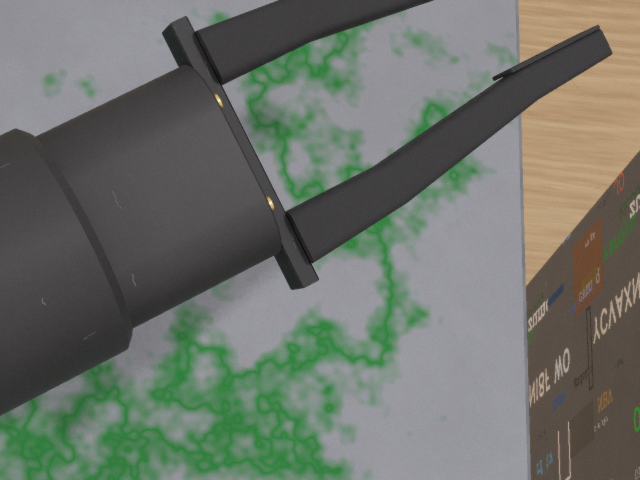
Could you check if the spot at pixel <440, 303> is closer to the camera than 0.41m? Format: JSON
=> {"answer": false}
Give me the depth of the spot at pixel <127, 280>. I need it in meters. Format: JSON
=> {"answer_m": 0.542}
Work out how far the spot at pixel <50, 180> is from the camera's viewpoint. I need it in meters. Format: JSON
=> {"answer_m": 0.525}
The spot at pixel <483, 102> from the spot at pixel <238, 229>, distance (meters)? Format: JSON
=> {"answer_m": 0.090}
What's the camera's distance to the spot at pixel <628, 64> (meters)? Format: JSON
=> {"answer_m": 1.698}
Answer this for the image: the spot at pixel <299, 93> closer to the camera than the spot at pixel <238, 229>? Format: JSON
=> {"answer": false}
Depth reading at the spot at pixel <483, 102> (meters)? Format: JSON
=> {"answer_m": 0.582}
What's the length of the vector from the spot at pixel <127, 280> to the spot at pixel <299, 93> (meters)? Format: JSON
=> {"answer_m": 0.250}
